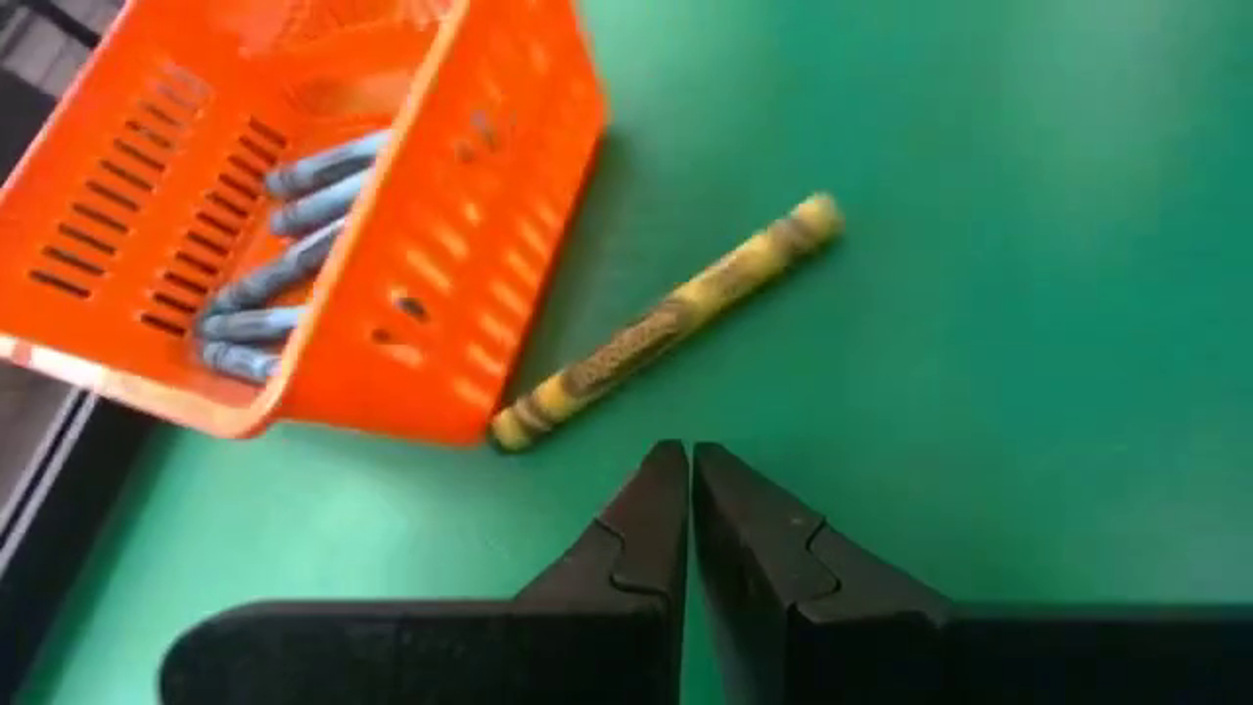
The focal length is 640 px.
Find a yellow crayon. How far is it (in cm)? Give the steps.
Position in the image: (666, 322)
Endpoints: (494, 440), (836, 208)
Span in the image = √((836 − 494)² + (440 − 208)²) = 413 px
True span ≈ 7.9 cm
Distance from the camera = focal length × true span ÷ span in the image = 640 × 7.9 ÷ 413 = 12.2 cm
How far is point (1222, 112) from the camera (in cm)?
9.7
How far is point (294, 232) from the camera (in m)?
0.189
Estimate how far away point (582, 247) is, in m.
0.145
